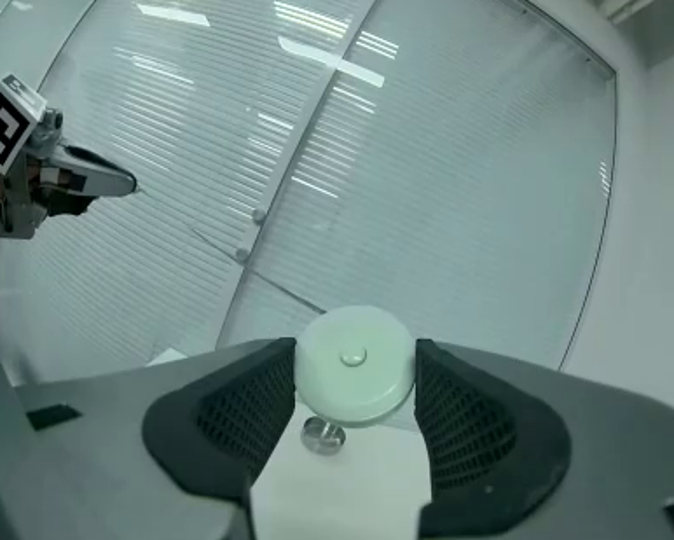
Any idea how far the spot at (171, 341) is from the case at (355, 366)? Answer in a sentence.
The vector from the spot at (171, 341) to the case at (355, 366) has a length of 770 mm.

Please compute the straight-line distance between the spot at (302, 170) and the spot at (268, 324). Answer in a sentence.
The spot at (302, 170) and the spot at (268, 324) sit about 416 mm from each other.

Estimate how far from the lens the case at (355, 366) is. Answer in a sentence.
From where the picture was taken, the case at (355, 366) is about 111 mm away.

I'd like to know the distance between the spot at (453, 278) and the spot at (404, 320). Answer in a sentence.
The Euclidean distance from the spot at (453, 278) to the spot at (404, 320) measures 178 mm.

